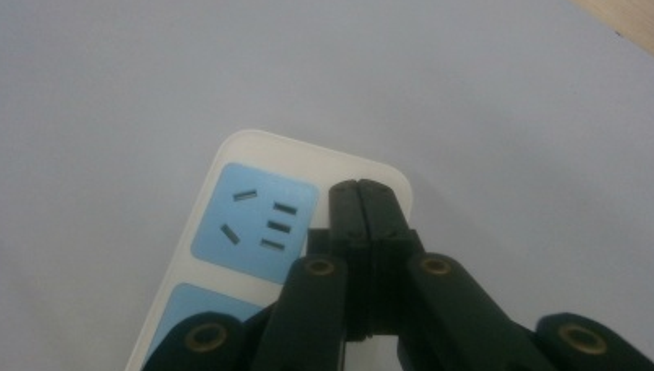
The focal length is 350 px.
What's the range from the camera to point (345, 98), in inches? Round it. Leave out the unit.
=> 7
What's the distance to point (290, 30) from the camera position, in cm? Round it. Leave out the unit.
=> 18
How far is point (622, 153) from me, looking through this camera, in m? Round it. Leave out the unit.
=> 0.16
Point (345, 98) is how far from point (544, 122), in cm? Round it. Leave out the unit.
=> 9
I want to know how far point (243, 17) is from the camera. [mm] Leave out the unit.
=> 180
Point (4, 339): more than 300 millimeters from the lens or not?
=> no
